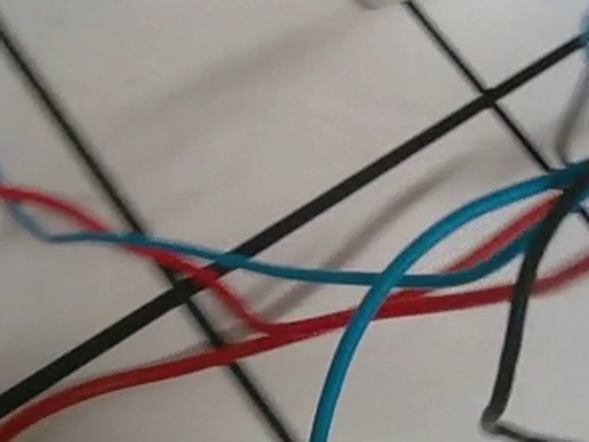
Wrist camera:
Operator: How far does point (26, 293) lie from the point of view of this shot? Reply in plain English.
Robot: 0.155 m.
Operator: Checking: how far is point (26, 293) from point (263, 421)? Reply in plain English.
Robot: Straight line: 0.053 m.
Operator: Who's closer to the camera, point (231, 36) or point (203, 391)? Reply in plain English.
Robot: Closer: point (203, 391)
